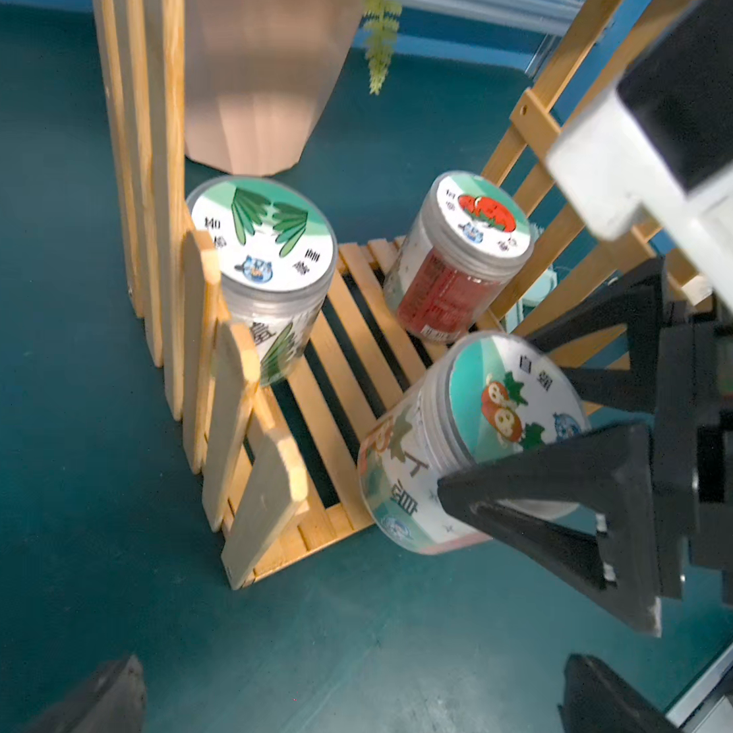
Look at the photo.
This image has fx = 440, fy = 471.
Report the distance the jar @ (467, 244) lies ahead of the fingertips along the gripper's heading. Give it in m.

0.237 metres

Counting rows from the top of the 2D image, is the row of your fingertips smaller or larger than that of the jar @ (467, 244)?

larger

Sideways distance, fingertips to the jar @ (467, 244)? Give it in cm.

right: 7.5 centimetres

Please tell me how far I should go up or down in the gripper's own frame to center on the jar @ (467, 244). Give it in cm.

up: 5.1 centimetres

